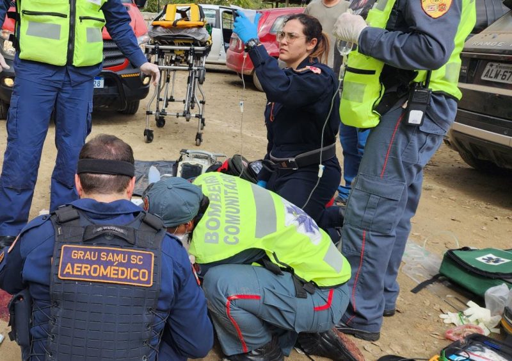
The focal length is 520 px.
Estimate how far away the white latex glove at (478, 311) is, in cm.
307.8
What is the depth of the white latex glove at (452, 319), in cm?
310.7
